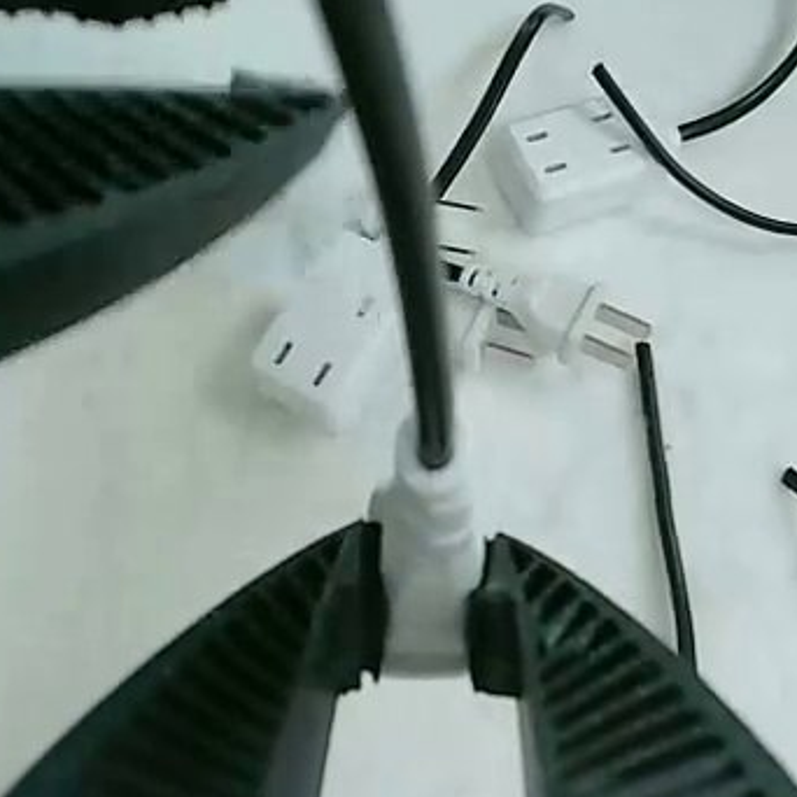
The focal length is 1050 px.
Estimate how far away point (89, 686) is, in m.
0.251
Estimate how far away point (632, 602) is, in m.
0.270
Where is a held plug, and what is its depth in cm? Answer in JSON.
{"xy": [420, 516], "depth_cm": 11.8}
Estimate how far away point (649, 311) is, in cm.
30.6
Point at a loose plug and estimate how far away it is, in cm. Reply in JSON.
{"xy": [560, 308], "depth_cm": 30.3}
